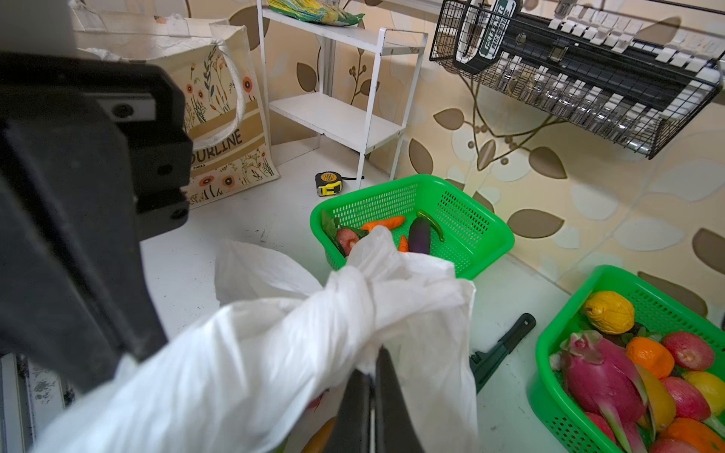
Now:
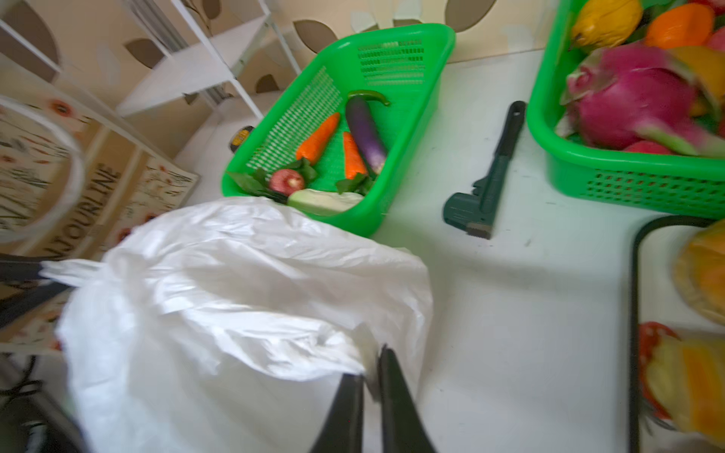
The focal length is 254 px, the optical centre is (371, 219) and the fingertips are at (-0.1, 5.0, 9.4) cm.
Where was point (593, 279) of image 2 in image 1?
out of view
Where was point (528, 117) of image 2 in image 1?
[537, 337]
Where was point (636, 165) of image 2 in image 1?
[590, 432]
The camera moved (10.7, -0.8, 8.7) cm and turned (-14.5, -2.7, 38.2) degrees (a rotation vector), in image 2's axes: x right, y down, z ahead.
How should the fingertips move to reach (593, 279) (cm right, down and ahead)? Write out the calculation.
Match in image 1: out of view, so can't triangulate
Depth ≈ 24.4 cm
Right of the camera ≈ 21.3 cm
Down from the camera ≈ 5.4 cm
From the fingertips = (right, down, depth) - fingertips = (21.3, 5.4, 24.4) - (-0.1, 5.0, 9.4) = (21.4, 0.4, 15.0) cm
Between the fingers? no
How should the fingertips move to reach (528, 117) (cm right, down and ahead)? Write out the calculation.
Match in image 1: (537, 337)
Lens distortion: small, but non-square pixels can throw off triangulation
Depth ≈ 25.2 cm
Right of the camera ≈ 15.5 cm
Down from the camera ≈ -9.5 cm
From the fingertips = (right, down, depth) - fingertips = (15.5, -9.5, 25.2) - (-0.1, 5.0, 9.4) = (15.6, -14.5, 15.8) cm
Between the fingers? no
